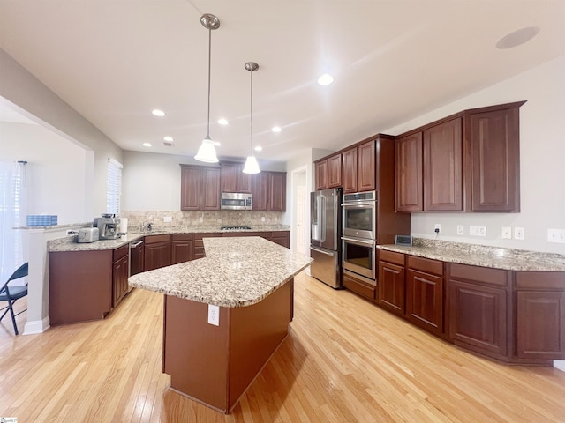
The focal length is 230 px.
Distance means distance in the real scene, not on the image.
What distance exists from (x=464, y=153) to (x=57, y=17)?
3.59 m

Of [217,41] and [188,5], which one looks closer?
[188,5]

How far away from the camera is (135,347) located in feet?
7.13

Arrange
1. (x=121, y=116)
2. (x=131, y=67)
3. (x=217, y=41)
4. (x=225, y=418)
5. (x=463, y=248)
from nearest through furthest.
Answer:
(x=225, y=418), (x=217, y=41), (x=131, y=67), (x=463, y=248), (x=121, y=116)

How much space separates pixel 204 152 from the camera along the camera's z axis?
1.97 m

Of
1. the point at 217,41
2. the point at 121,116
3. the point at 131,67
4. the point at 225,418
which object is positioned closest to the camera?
the point at 225,418

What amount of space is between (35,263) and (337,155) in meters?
4.20

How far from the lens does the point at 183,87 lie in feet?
7.90

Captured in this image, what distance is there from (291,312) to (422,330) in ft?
4.81

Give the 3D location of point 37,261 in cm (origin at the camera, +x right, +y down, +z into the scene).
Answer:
(-264, 54, 245)

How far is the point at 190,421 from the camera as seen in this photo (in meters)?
1.39

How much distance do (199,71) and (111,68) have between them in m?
0.79

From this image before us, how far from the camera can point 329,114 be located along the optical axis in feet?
10.0

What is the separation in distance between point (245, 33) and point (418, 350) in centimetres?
310

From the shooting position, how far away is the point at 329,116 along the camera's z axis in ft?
10.3

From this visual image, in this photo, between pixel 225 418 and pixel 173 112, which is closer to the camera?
pixel 225 418

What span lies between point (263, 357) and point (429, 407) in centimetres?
121

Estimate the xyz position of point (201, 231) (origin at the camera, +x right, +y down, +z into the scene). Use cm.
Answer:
(-174, 43, 489)

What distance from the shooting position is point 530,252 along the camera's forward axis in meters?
2.12

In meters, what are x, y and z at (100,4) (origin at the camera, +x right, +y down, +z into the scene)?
(-1.15, -1.31, 1.44)

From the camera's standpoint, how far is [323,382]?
1757 millimetres

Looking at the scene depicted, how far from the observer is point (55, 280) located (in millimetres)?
2582

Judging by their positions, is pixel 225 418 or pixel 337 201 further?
pixel 337 201
